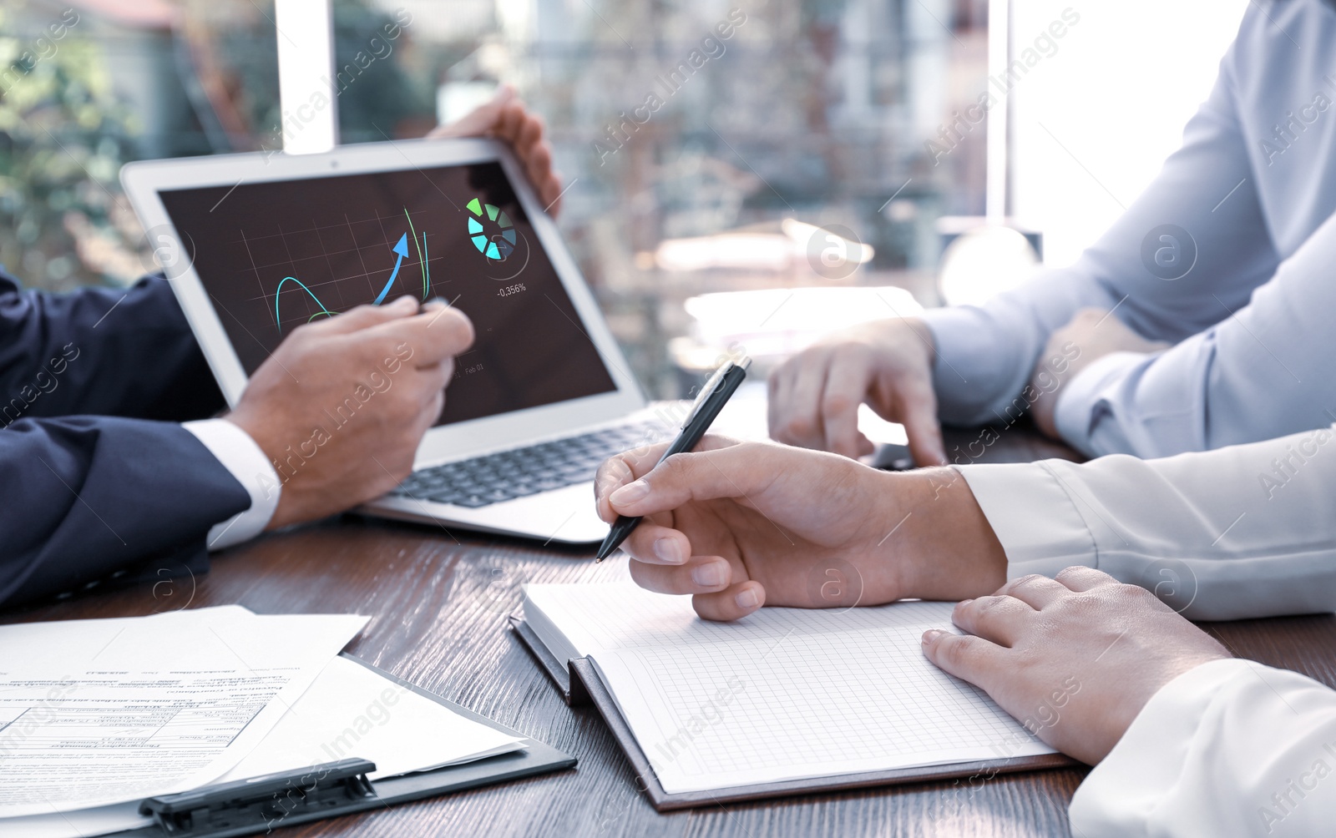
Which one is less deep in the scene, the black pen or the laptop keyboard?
That would be the black pen.
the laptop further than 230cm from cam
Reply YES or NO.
NO
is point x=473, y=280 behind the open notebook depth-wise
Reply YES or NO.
YES
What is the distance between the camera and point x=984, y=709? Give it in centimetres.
Point x=984, y=709 sits about 57.4cm away.
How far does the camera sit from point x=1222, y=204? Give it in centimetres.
Close to 113.2cm.
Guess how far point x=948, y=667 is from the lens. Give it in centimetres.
I'd estimate 59.7cm.
